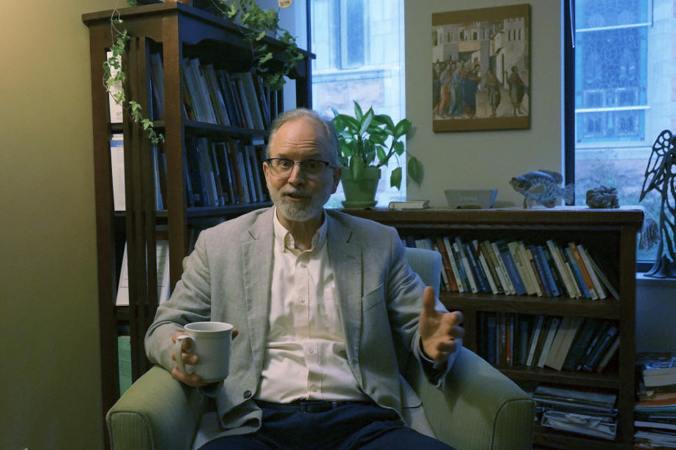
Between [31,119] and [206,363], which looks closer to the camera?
[206,363]

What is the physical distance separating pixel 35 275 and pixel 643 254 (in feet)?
8.66

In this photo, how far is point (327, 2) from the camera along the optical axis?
11.3ft

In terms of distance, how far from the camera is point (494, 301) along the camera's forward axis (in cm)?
258

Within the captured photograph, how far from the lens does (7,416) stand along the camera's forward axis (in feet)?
6.61

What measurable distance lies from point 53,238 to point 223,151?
2.55ft

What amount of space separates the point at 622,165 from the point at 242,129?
1.79 meters

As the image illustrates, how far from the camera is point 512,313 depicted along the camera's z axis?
268cm

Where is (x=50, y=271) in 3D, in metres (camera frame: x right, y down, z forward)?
(-1.00, 0.16, 2.16)

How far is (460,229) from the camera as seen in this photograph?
2.86 metres

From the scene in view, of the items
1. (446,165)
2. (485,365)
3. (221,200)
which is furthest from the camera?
(446,165)

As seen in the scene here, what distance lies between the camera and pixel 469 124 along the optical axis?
3.01 metres

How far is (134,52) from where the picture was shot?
2207mm

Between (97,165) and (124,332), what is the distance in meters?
0.64

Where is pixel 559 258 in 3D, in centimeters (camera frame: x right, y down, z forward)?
(91, 14, 258)

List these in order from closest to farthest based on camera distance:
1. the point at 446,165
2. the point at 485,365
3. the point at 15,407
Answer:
the point at 485,365 → the point at 15,407 → the point at 446,165

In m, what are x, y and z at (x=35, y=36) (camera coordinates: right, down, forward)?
(-1.00, -0.63, 2.07)

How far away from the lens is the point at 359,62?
3.41m

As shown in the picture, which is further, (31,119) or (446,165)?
(446,165)

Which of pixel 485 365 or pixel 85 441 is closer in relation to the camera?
pixel 485 365

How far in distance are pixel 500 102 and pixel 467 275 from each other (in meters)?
0.85

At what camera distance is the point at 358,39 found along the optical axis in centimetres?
341

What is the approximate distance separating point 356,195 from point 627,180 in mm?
1289
